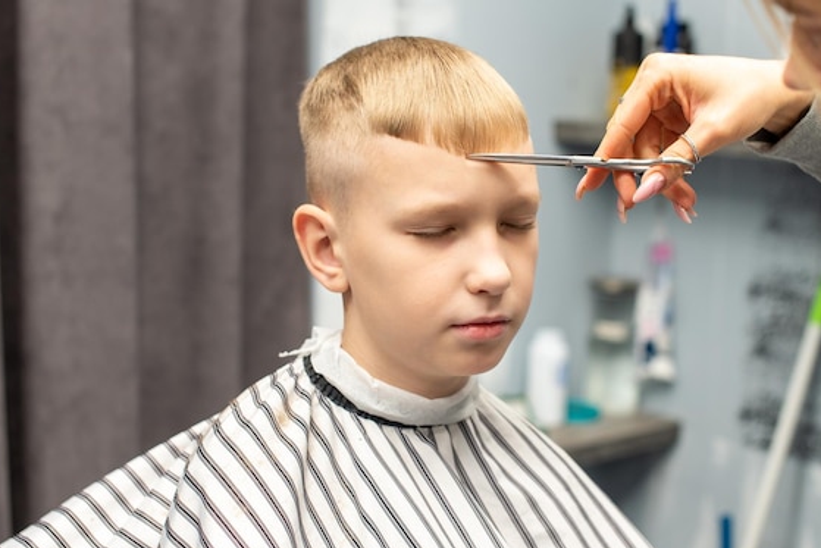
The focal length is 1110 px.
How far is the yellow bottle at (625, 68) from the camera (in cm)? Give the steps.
Opposite edges: (628, 5), (618, 104)
Physical size: about 23.7 cm
Size in pixels = sqrt((628 - 618)^2 + (104 - 5)^2) = 100 px
Distance = focal length * physical size / size in pixels = 1110 * 23.7 / 100 = 263.1 cm
